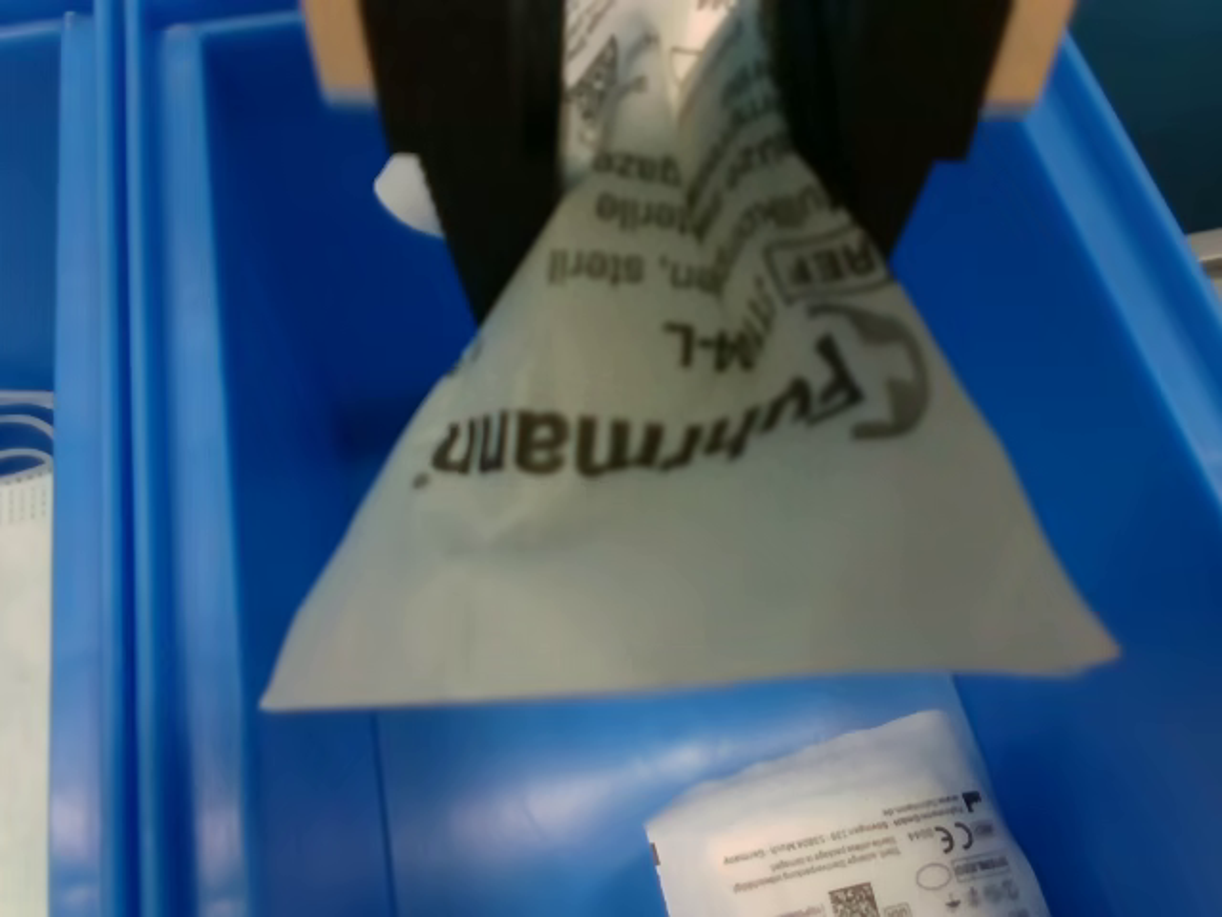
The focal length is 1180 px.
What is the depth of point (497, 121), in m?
0.092
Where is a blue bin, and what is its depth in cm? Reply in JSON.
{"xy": [294, 319], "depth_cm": 25.2}
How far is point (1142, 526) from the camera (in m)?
0.174
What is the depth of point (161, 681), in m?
0.145
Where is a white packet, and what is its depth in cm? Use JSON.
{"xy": [892, 830], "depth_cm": 21.8}
